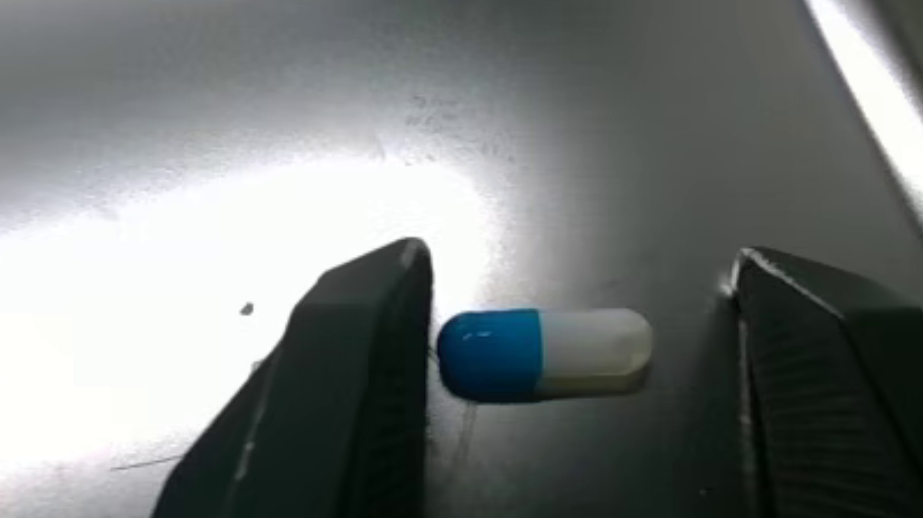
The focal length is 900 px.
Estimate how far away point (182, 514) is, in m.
0.06
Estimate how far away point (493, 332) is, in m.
0.10
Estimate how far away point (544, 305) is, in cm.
10.0
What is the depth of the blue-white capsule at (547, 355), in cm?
9.8
